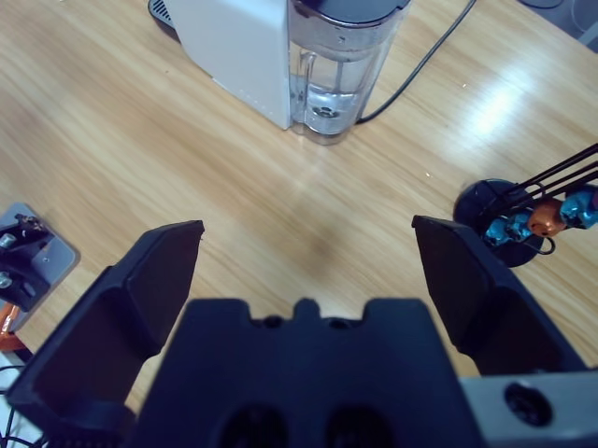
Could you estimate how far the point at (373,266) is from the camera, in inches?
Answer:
12.8
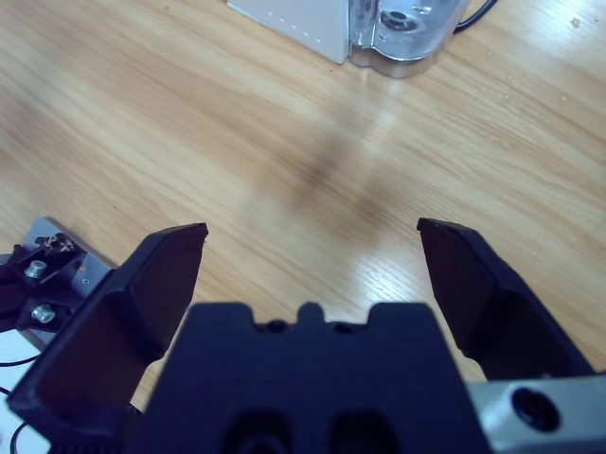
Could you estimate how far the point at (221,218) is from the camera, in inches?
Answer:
10.3
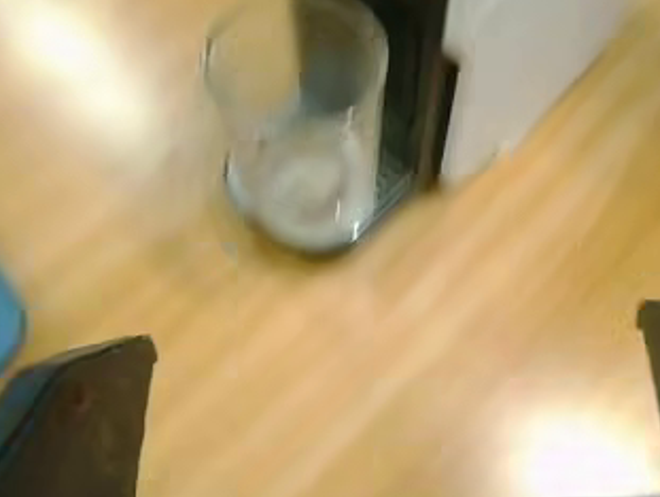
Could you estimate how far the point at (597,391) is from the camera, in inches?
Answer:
12.0
